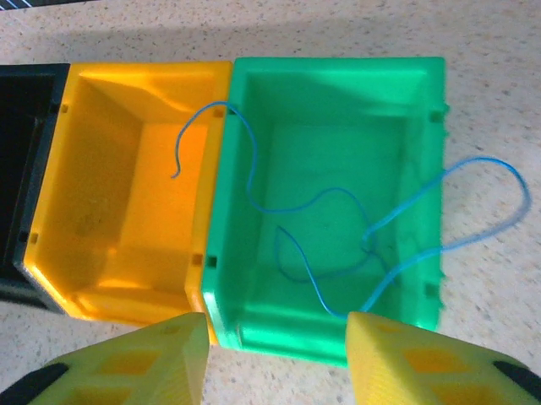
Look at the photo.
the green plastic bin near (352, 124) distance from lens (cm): 25.3
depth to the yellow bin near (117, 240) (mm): 275
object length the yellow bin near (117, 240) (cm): 18.1
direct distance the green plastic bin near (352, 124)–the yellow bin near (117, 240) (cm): 21.3
